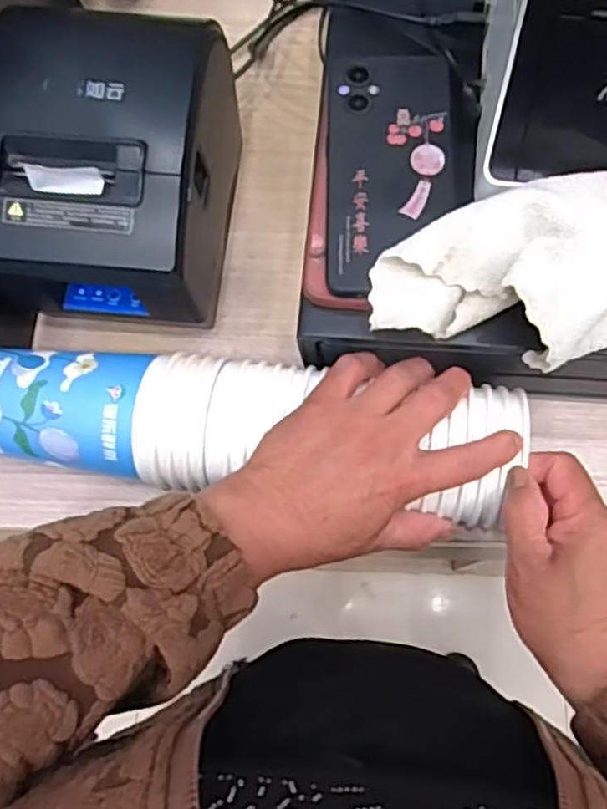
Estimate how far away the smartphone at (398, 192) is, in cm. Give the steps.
Edge pixels: (365, 55), (365, 297)
Real size across the line of sight ≈ 14.0 cm
Size in pixels = 297 - 55 = 242 px
Focal length ≈ 670 px
Depth = focal length * real size / size in pixels = 670 * 14.0 / 242 = 38.8 cm
